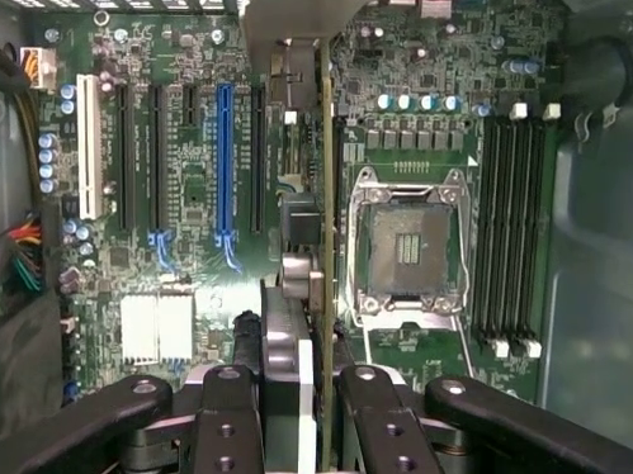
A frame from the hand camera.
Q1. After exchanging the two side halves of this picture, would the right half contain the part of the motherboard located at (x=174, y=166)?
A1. Yes.

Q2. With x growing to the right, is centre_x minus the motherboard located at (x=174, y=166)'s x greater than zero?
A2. Yes.

